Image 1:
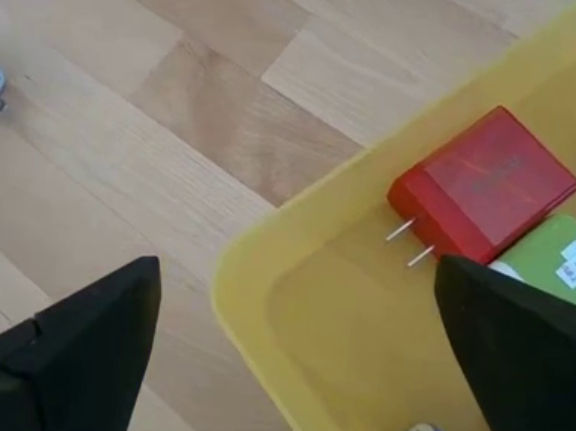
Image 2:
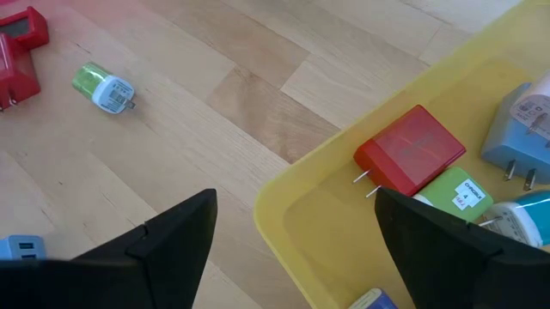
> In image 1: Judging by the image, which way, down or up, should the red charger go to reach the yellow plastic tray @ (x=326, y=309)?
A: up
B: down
B
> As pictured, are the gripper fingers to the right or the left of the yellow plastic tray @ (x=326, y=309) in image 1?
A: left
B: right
A
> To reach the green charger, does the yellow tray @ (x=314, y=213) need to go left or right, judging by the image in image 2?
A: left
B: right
B
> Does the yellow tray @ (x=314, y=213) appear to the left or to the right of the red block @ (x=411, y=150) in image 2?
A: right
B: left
B
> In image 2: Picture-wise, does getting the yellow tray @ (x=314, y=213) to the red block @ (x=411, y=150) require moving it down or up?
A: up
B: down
A
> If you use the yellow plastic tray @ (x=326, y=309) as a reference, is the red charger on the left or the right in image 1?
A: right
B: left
A
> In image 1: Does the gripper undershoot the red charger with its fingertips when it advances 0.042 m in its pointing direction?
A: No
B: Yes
B
